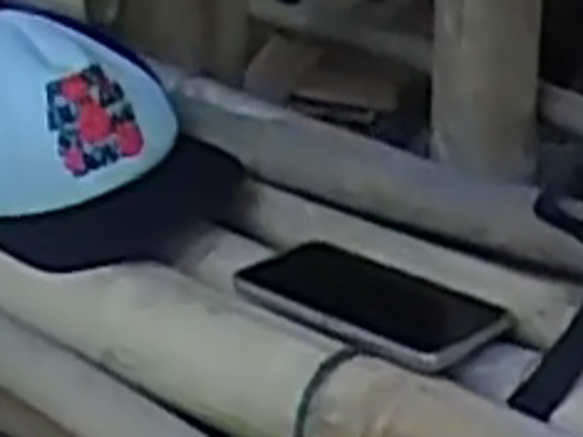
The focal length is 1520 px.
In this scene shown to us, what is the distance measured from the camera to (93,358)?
0.91 metres

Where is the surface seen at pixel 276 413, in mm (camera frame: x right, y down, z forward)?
(-8, 109, 846)

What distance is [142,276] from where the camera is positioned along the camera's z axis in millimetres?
933

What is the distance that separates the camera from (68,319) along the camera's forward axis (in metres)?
0.94

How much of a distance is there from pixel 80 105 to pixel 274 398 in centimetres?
25.6

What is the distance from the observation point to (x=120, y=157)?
1001 millimetres

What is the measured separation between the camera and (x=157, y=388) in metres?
0.89

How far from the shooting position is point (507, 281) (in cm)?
88.2

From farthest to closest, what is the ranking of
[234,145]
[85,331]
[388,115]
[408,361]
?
[388,115] → [234,145] → [85,331] → [408,361]

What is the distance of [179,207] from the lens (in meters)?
0.97

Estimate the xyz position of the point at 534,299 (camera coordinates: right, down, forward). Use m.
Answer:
(0.137, 0.045, 0.852)

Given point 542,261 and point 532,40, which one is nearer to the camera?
point 542,261

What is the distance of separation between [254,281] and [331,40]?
0.81 m

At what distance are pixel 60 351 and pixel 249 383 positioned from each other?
134 millimetres

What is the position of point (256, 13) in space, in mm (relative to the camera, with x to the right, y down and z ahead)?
(-38, -226, 1704)

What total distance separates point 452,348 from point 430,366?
16mm

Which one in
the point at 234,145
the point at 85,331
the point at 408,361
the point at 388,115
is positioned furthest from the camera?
the point at 388,115

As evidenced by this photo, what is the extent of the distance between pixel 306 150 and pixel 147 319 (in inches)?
7.13

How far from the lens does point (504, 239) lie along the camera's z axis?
915mm

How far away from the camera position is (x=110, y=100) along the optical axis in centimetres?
101.4

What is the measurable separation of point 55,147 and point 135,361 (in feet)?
0.55

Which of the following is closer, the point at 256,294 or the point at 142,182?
the point at 256,294
